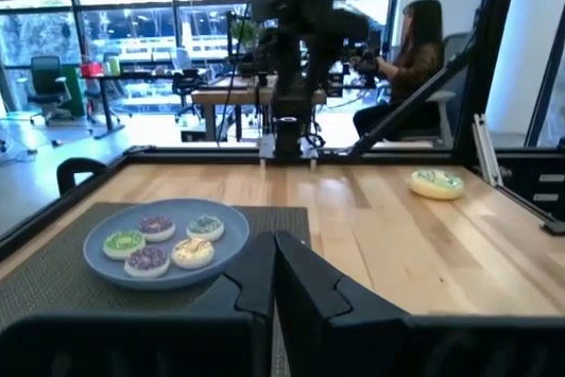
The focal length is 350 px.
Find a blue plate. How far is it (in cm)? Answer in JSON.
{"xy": [182, 210], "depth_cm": 50.9}
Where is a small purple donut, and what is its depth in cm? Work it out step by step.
Position in the image: (158, 223)
Edge pixels: (140, 224), (172, 224)
Span in pixels = 172 - 140 = 32 px
Real span ≈ 4.3 cm
Depth = focal length * real span / span in pixels = 350 * 4.3 / 32 = 47.0 cm
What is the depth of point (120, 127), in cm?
426.0
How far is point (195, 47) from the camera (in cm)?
379.1
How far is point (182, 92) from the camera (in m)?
3.478
